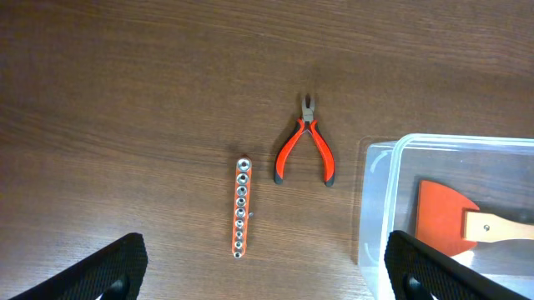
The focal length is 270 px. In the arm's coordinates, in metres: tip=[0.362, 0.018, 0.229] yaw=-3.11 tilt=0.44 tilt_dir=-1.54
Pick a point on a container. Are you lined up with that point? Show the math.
Container: pixel (482, 166)
Going straight down, the gripper lands at: (266, 174)
Gap right in the image ≈ 0.274 m
Gap up in the image ≈ 0.012 m
Image right, in the arm's axes = (cos(yaw), sin(yaw)) = (cos(-3.11), sin(-3.11)) = (-1.000, -0.032)
Image up, in the arm's axes = (-sin(yaw), cos(yaw)) = (0.032, -1.000)
Move = gap right · image right + gap up · image up = 0.274 · (-1.000, -0.032) + 0.012 · (0.032, -1.000) = (-0.274, -0.021) m
New position = tip + move = (0.362, 0.018) + (-0.274, -0.021) = (0.088, -0.003) m
Length of the move = √((-0.274)² + (-0.021)²) = 0.275 m
Lined up (within 0.02 m)? 0.275 ≥ 0.02, so no
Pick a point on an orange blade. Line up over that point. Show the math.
Orange blade: pixel (444, 205)
Going straight down, the gripper lands at: (266, 174)
Gap right in the image ≈ 0.218 m
Gap up in the image ≈ -0.035 m
Image right, in the arm's axes = (cos(yaw), sin(yaw)) = (cos(-3.11), sin(-3.11)) = (-1.000, -0.032)
Image up, in the arm's axes = (-sin(yaw), cos(yaw)) = (0.032, -1.000)
Move = gap right · image right + gap up · image up = 0.218 · (-1.000, -0.032) + (-0.035) · (0.032, -1.000) = (-0.219, 0.028) m
New position = tip + move = (0.362, 0.018) + (-0.219, 0.028) = (0.143, 0.046) m
Length of the move = √((-0.219)² + 0.028²) = 0.221 m
Lined up before the move (within 0.02 m)? 0.221 ≥ 0.02, so no
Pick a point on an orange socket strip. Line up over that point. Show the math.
Orange socket strip: pixel (244, 167)
Going straight down, the gripper lands at: (266, 174)
Gap right in the image ≈ -0.026 m
Gap up in the image ≈ 0.010 m
Image right, in the arm's axes = (cos(yaw), sin(yaw)) = (cos(-3.11), sin(-3.11)) = (-1.000, -0.032)
Image up, in the arm's axes = (-sin(yaw), cos(yaw)) = (0.032, -1.000)
Move = gap right · image right + gap up · image up = -0.026 · (-1.000, -0.032) + 0.010 · (0.032, -1.000) = (0.026, -0.009) m
New position = tip + move = (0.362, 0.018) + (0.026, -0.009) = (0.388, 0.009) m
Length of the move = √(0.026² + (-0.009)²) = 0.028 m
Lined up before the move (within 0.02 m)? 0.028 ≥ 0.02, so no
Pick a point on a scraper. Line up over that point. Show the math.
Scraper: pixel (453, 226)
Going straight down, the gripper lands at: (266, 174)
Gap right in the image ≈ 0.228 m
Gap up in the image ≈ -0.060 m
Image right, in the arm's axes = (cos(yaw), sin(yaw)) = (cos(-3.11), sin(-3.11)) = (-1.000, -0.032)
Image up, in the arm's axes = (-sin(yaw), cos(yaw)) = (0.032, -1.000)
Move = gap right · image right + gap up · image up = 0.228 · (-1.000, -0.032) + (-0.060) · (0.032, -1.000) = (-0.230, 0.053) m
New position = tip + move = (0.362, 0.018) + (-0.230, 0.053) = (0.132, 0.071) m
Length of the move = √((-0.230)² + 0.053²) = 0.236 m
Lined up before the move (within 0.02 m)? 0.236 ≥ 0.02, so no
